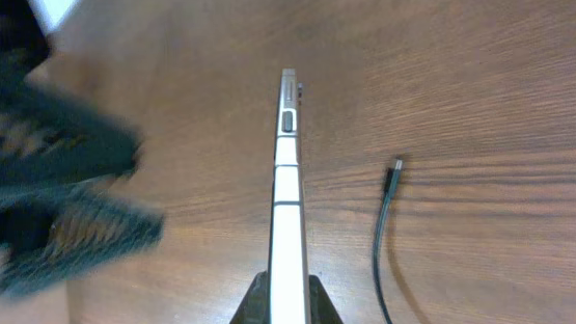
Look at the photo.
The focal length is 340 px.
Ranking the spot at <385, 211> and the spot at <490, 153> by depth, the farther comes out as the spot at <385, 211>.
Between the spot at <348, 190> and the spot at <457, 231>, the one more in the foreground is the spot at <457, 231>.
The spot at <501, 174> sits 20.0 centimetres from the camera.
